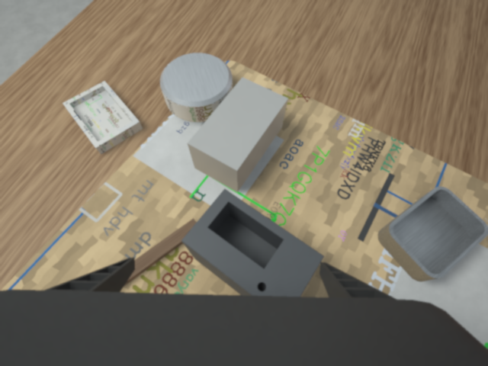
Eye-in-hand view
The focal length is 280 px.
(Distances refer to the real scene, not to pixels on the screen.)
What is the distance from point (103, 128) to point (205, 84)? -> 5.2 inches
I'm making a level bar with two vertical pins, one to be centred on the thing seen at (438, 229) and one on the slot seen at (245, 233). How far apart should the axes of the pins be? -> 7.2 inches
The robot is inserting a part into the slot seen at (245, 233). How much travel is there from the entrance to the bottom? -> 1.4 inches
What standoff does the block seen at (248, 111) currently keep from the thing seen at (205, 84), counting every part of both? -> 0.5 inches
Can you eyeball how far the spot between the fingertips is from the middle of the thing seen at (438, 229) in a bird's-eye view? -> 7.8 inches
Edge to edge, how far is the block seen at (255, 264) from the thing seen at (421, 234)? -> 3.3 inches
